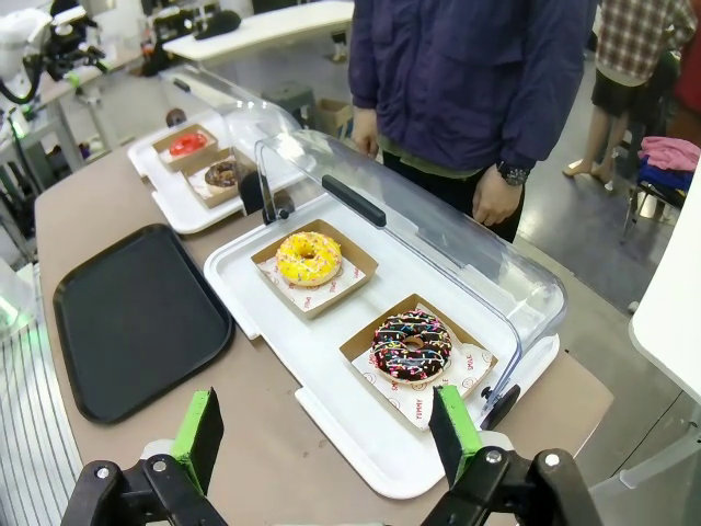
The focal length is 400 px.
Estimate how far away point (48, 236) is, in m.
0.747
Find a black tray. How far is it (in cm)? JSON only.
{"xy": [142, 322], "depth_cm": 56.6}
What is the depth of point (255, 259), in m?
0.621
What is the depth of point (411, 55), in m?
0.570
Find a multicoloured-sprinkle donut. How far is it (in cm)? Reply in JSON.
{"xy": [417, 362], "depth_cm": 45.1}
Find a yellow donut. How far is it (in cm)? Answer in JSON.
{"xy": [308, 256], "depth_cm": 58.9}
